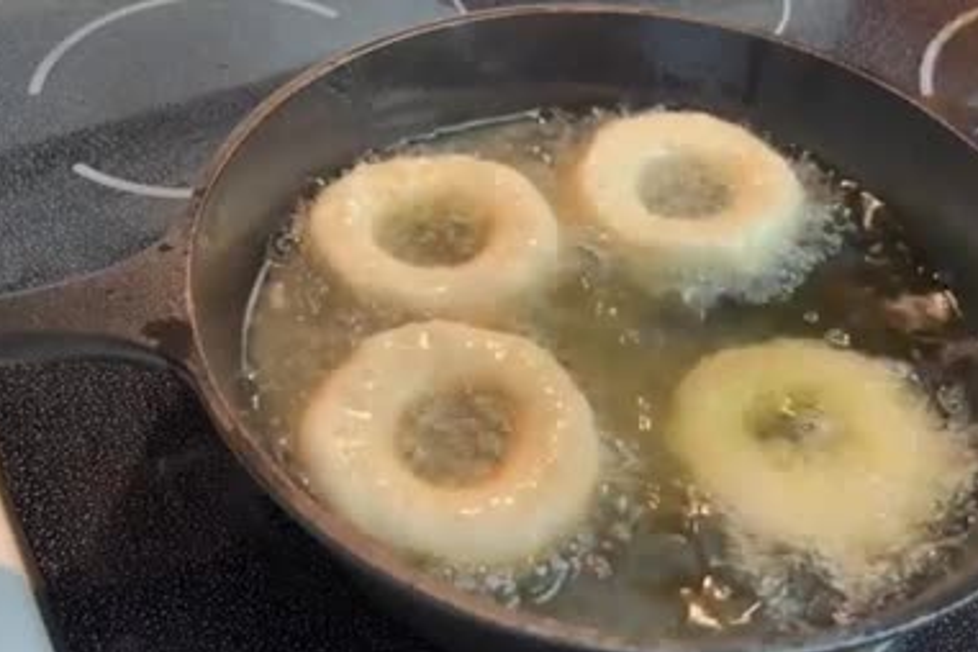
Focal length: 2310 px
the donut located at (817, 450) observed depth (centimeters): 70.1
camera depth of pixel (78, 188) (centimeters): 81.7
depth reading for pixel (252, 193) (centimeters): 74.7
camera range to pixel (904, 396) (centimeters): 73.1
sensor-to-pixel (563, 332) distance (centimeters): 74.9
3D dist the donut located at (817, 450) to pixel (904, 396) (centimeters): 4.7
